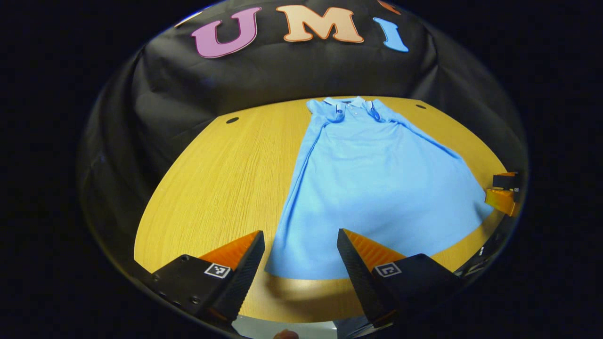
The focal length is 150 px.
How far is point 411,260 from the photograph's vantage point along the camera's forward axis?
2.41 inches

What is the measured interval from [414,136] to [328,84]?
44.7cm

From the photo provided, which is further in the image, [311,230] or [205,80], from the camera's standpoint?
[205,80]

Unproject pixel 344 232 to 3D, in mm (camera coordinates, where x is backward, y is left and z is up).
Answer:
(-134, -42, -68)

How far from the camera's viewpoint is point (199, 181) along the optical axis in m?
0.261

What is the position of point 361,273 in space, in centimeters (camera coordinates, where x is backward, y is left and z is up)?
(-7.3, -4.0, -7.7)

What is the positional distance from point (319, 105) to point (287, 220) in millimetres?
445

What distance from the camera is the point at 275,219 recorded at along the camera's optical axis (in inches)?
7.33

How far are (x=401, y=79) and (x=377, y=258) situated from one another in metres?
0.842

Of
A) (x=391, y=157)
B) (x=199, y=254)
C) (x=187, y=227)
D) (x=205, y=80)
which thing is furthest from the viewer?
(x=205, y=80)

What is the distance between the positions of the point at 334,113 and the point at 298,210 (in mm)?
333

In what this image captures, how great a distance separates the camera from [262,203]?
208 millimetres

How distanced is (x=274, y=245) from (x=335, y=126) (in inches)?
12.16

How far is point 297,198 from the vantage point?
0.208 metres

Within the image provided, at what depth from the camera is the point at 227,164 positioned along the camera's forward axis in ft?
0.956

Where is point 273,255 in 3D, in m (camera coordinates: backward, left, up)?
(-0.148, 0.033, -0.111)

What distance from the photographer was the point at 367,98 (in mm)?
551

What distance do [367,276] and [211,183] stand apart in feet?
0.948

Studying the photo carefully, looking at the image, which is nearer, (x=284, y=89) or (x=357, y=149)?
(x=357, y=149)

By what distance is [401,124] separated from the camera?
1.054 ft

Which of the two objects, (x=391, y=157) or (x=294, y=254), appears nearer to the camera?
(x=294, y=254)

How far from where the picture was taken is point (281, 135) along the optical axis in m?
0.351

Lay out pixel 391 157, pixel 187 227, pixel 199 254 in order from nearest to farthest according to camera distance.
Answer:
pixel 199 254
pixel 187 227
pixel 391 157
